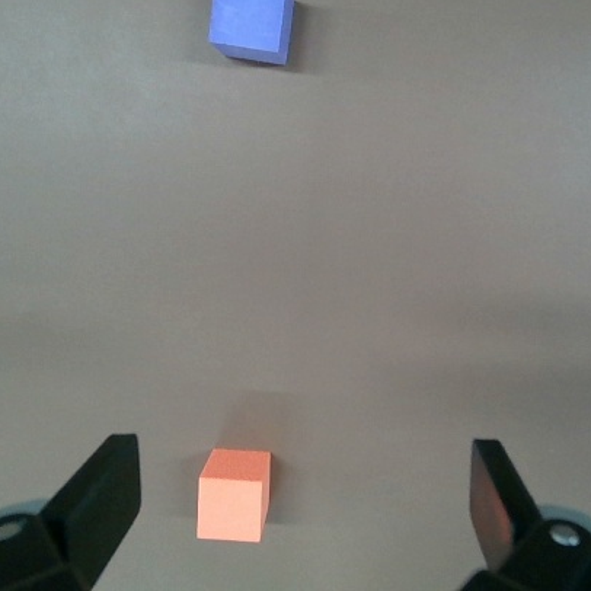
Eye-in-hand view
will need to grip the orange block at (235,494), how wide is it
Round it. 0.07 meters.
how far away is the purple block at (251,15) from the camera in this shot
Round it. 0.46 meters.
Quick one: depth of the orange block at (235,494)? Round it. 0.53 meters.
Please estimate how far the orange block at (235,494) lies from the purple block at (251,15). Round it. 0.43 meters.
